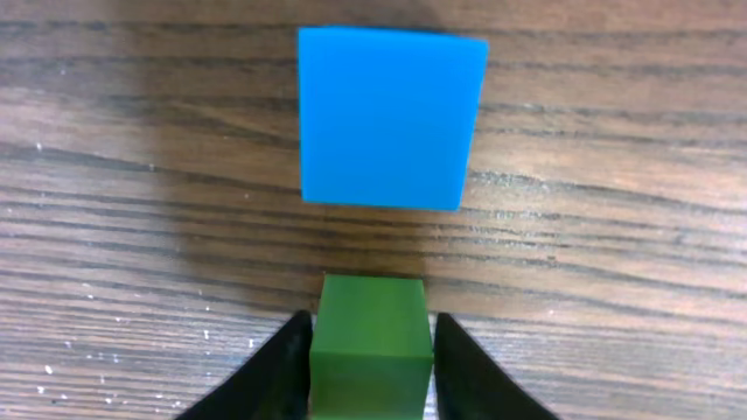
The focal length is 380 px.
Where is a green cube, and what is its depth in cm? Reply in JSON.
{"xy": [372, 321], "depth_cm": 8.7}
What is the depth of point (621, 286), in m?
0.105
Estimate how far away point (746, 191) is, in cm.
9.4
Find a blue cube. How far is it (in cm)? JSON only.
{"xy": [391, 117], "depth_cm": 6.0}
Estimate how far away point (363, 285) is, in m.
0.099
